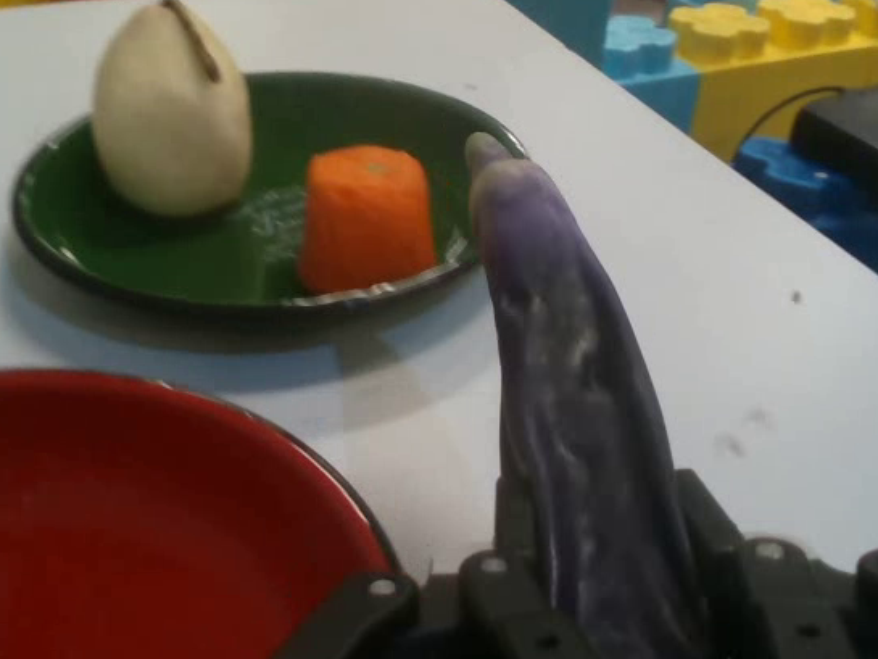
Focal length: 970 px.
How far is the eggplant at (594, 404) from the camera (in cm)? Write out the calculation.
Actual size ~ 2.9 cm
Edge pixels: (502, 425), (653, 392)
Size in the image = sqrt((653 - 502)**2 + (425 - 392)**2) = 155 px
Distance = focal length * actual size / size in the image = 970 * 2.9 / 155 = 18.1 cm
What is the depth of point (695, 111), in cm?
131.5
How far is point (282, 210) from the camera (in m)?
0.46
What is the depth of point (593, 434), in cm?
18.1
